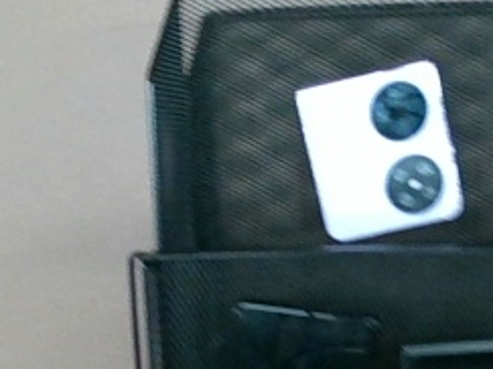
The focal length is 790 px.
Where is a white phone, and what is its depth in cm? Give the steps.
Pixel: (380, 151)
Edge pixels: (364, 73), (399, 231)
Size in pixels = √((399 - 364)² + (231 - 73)²) = 162 px
Physical size ≈ 8.7 cm
Distance from the camera = focal length · physical size / size in pixels = 790 · 8.7 / 162 = 42.4 cm
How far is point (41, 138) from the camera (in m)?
0.52
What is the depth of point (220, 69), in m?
0.50
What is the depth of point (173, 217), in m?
0.42
